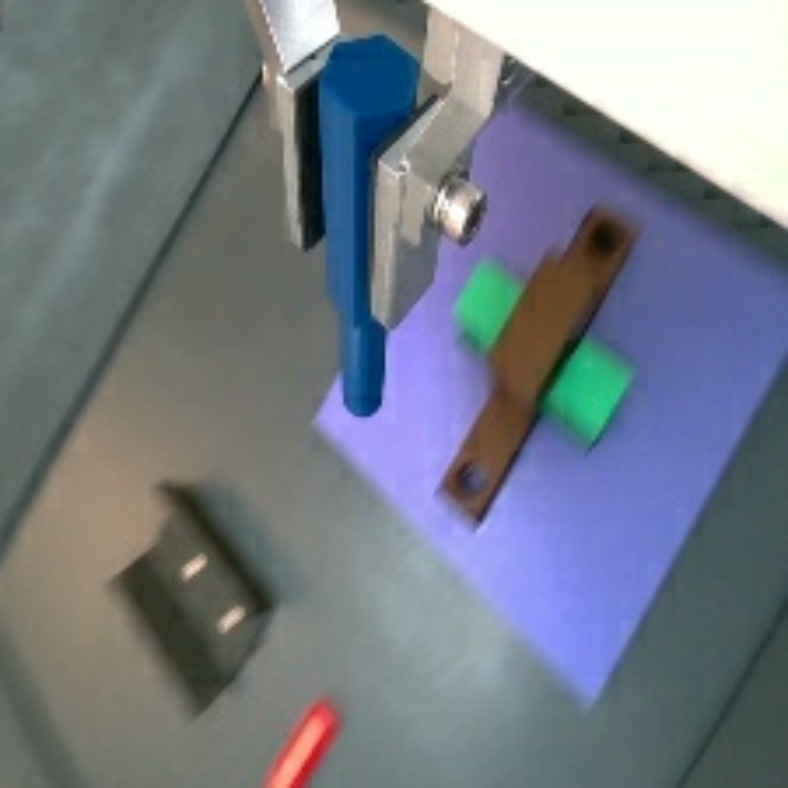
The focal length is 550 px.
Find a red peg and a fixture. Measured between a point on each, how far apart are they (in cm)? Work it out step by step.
Red peg: at (299, 758), depth ≈ 41.6 cm
Fixture: at (204, 597), depth ≈ 47.8 cm
Gap across the image ≈ 11.3 cm
Depth gap = 47.8 - 41.6 = 6.2 cm
Distance = sqrt(gap across the image^2 + depth gap^2) = sqrt(11.3^2 + 6.2^2) = 12.9 cm
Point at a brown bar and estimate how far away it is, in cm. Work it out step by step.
Location: (537, 358)
Edge pixels: (494, 341), (555, 374)
Size in pixels = sqrt((555 - 494)^2 + (374 - 341)^2) = 69 px
Physical size ≈ 3.6 cm
Depth = focal length * physical size / size in pixels = 550 * 3.6 / 69 = 28.7 cm
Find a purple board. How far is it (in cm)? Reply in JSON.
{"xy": [684, 450], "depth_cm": 33.5}
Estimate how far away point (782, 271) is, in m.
0.378
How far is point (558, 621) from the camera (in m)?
0.343
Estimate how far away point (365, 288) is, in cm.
15.1
